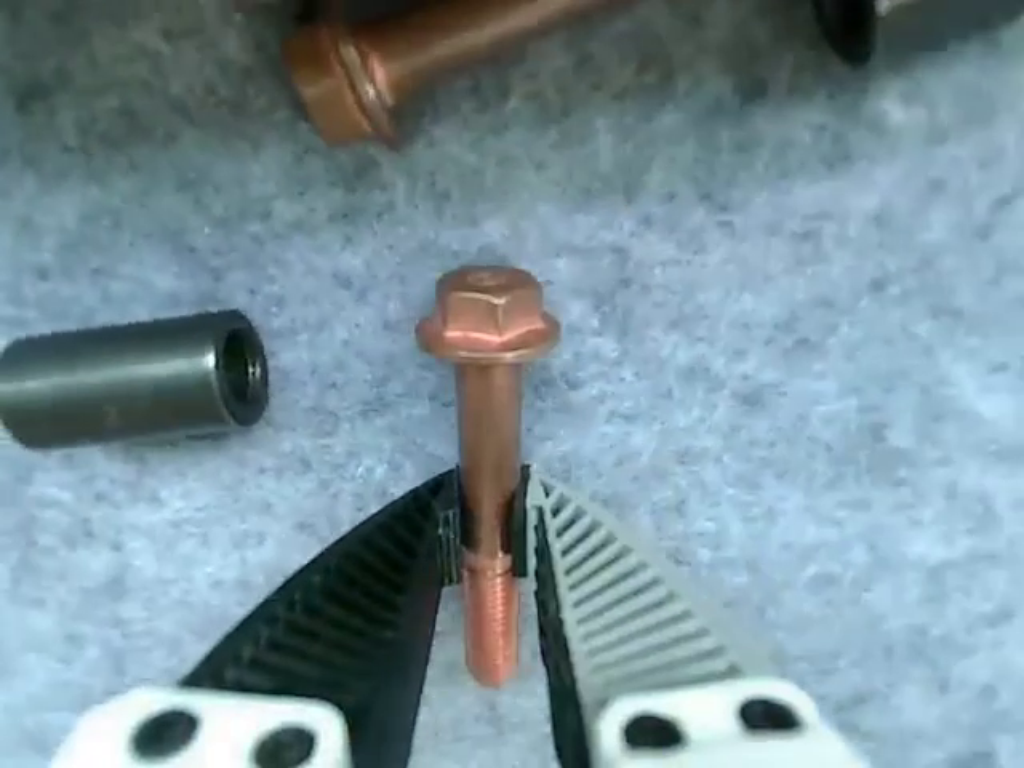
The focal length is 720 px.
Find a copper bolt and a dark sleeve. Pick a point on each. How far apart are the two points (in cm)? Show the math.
Copper bolt: pixel (487, 432), depth ≈ 10.8 cm
Dark sleeve: pixel (136, 378), depth ≈ 10.2 cm
Difference in the image plane ≈ 5.0 cm
Depth difference = 10.8 − 10.2 = 0.6 cm
Straight-line distance = √(difference in the image plane² + depth difference²) = √(5.0² + 0.6²) = 5.0 cm
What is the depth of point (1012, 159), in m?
0.101
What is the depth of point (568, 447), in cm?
12.1
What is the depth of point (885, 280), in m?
0.108
